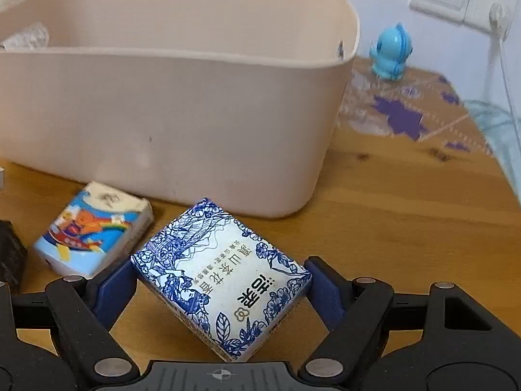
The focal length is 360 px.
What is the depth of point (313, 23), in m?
0.30
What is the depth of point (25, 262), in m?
0.21
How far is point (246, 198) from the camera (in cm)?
21.8
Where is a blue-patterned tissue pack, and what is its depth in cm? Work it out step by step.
Position in the image: (228, 283)
Edge pixels: (179, 318), (258, 235)
Apparent size = √((258 − 179)² + (318 − 235)²) = 115 px
Actual size ≈ 4.3 cm
Distance from the camera = focal length × actual size / apparent size = 360 × 4.3 / 115 = 13.5 cm
